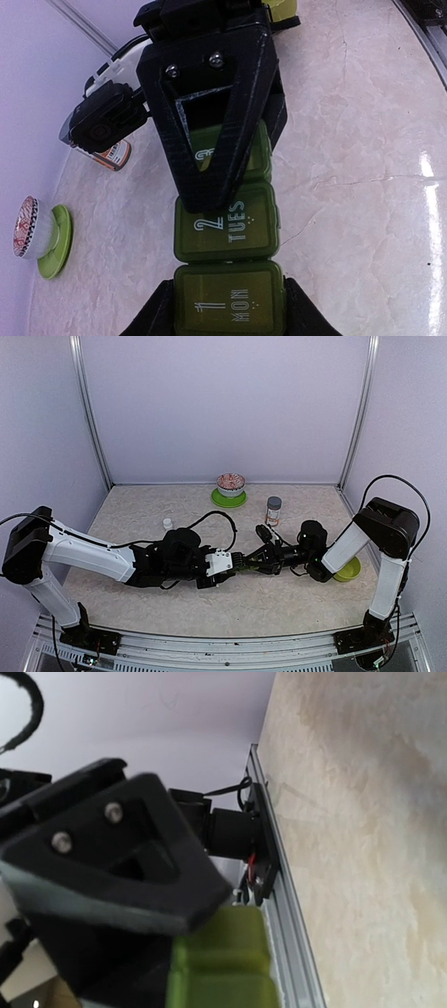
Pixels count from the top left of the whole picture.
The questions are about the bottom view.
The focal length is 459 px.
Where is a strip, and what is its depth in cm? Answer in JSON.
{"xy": [222, 984], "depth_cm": 9.5}
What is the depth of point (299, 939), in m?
0.398
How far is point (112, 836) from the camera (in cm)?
15.3
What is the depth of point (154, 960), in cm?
17.6
